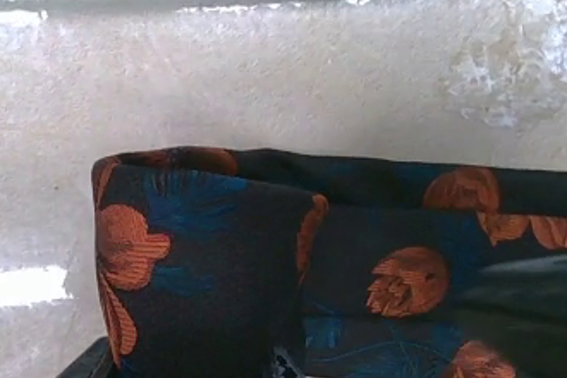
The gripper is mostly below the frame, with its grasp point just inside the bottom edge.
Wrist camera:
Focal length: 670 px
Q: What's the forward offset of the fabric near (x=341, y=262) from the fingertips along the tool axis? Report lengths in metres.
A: Still 0.042 m.
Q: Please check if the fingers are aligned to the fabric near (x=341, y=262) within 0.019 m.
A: No
